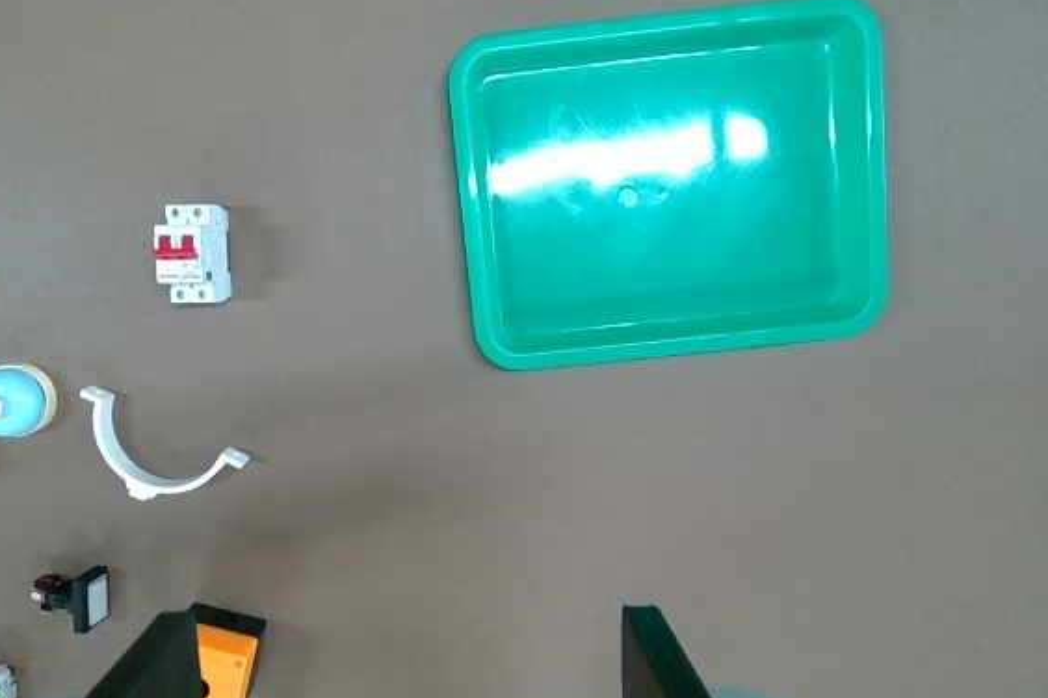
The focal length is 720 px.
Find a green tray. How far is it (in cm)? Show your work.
Location: (673, 175)
Opposite edges: (461, 205), (882, 161)
Size in the image = √((882 − 461)² + (205 − 161)²) = 423 px
Real size ≈ 33.5 cm
Distance = focal length × real size / size in the image = 720 × 33.5 / 423 = 57.0 cm
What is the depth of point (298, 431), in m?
0.636
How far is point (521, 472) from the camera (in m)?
0.635
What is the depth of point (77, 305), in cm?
62.5
